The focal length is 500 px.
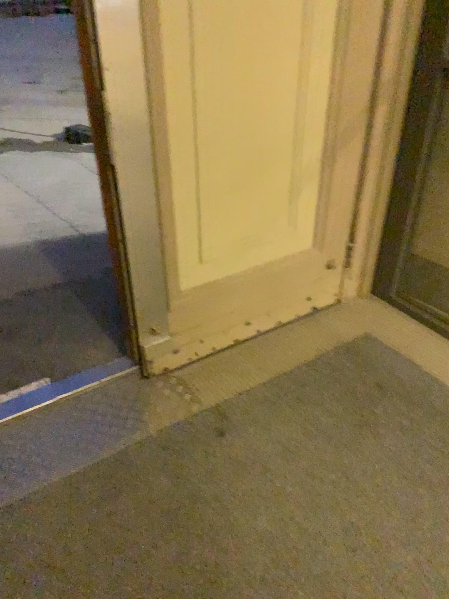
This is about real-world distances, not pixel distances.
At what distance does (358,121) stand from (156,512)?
171 cm

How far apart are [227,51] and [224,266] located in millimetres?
810

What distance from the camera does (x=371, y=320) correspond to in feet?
8.02

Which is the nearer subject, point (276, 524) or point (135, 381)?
point (276, 524)

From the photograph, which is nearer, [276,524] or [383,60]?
[276,524]

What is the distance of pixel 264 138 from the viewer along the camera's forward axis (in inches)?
73.9

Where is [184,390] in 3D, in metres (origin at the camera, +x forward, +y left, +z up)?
(2.03, 0.16, -0.40)

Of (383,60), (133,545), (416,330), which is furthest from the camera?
(416,330)

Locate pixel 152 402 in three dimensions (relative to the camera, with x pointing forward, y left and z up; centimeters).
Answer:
(197, 28, -43)

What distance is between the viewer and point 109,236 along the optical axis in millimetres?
1749

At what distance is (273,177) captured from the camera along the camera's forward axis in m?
1.99

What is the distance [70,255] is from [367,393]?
192 centimetres

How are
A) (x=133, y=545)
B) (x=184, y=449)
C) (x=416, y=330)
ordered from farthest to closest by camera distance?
(x=416, y=330) > (x=184, y=449) > (x=133, y=545)

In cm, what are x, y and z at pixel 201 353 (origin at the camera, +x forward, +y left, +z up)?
(219, 10, -27)

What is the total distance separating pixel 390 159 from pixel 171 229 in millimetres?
1096

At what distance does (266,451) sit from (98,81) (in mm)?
1333

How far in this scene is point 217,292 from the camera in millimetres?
2100

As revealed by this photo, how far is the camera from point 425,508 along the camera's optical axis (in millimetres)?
1578

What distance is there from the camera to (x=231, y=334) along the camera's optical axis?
2.25m

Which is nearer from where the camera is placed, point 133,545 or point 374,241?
point 133,545

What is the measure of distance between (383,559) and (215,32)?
66.4 inches

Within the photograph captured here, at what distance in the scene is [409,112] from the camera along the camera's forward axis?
2109 millimetres

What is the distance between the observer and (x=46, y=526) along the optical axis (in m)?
1.53
